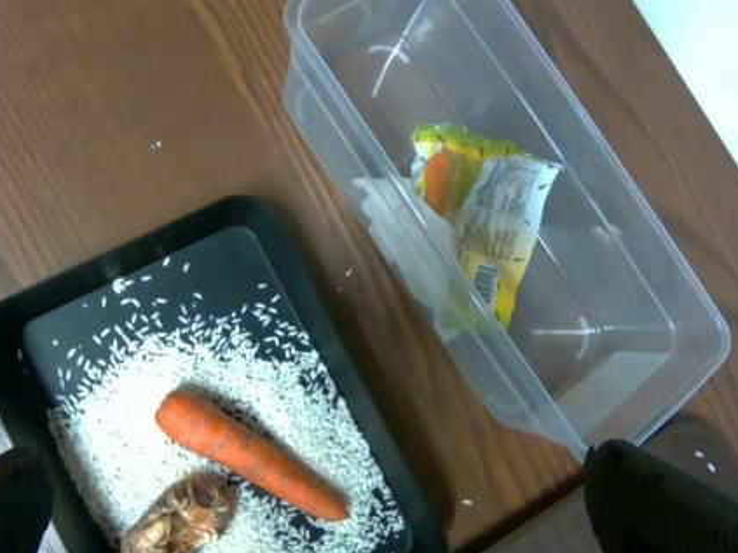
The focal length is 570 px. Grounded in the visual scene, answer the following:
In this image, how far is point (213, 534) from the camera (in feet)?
1.08

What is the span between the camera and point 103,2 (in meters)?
0.38

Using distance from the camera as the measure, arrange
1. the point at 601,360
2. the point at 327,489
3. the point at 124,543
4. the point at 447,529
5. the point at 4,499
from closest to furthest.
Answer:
1. the point at 4,499
2. the point at 124,543
3. the point at 327,489
4. the point at 447,529
5. the point at 601,360

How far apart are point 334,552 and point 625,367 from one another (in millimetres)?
233

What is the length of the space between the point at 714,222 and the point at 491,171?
0.806 ft

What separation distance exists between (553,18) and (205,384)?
0.41m

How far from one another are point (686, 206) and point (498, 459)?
0.27 metres

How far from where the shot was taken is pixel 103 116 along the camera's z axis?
364 mm

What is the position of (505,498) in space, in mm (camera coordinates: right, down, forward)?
(95, 156, 409)

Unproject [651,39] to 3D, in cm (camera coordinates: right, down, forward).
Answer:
(24.7, -20.9, 51.6)

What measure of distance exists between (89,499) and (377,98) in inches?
13.22

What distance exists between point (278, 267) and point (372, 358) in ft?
0.30

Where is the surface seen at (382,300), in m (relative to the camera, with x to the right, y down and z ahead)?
(0.009, 0.017, 0.404)

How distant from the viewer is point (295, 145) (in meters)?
0.40

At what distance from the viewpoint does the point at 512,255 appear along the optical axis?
400 millimetres

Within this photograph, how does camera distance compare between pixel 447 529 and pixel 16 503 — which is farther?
pixel 447 529

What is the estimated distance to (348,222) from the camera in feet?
1.33

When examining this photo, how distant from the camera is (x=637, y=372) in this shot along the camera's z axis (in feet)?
1.28

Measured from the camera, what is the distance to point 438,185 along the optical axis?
0.37 m

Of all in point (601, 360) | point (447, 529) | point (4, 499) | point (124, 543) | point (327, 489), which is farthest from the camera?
point (601, 360)

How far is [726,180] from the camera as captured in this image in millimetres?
516

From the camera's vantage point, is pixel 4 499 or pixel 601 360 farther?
pixel 601 360
